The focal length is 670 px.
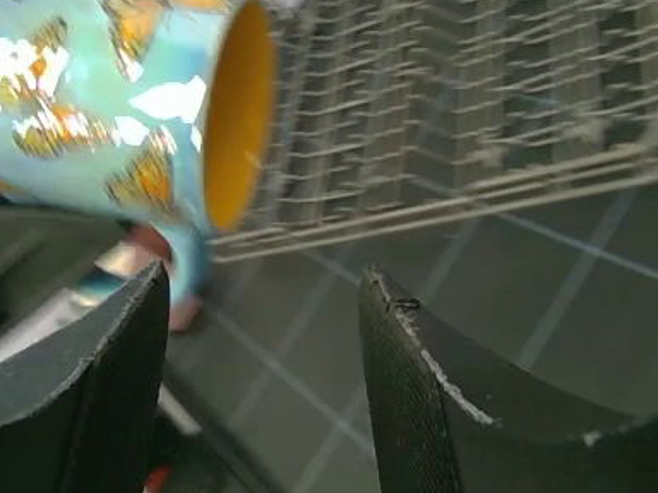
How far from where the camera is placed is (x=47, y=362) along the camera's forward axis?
8.9 centimetres

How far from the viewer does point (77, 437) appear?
80 millimetres

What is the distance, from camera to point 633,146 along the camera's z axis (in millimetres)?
511

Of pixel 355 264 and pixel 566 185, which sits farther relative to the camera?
pixel 355 264

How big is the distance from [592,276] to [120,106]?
396 millimetres

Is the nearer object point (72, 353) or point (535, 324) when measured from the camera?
point (72, 353)

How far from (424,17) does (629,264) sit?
1.197 feet

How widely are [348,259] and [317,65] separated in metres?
0.276

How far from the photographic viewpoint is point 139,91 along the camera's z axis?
197mm

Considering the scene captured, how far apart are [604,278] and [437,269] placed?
0.441ft

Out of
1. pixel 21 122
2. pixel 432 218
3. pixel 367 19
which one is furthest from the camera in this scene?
pixel 367 19

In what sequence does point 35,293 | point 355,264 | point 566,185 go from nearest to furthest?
point 35,293, point 566,185, point 355,264

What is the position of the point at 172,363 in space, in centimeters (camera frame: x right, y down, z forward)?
(-17.2, 12.7, 73.2)

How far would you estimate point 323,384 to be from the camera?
600 millimetres

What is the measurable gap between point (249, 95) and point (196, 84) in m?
0.059

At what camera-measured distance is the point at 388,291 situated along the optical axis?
0.420 feet

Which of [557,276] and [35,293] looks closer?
[35,293]

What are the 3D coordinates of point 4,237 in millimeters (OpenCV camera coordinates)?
(-127, -4, 253)

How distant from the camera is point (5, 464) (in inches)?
2.29

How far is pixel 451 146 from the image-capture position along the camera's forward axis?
2.033 feet

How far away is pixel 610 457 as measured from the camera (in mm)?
47

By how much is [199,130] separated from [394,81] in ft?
1.754

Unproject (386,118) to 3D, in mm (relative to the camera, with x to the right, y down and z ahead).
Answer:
(58, -131, 684)
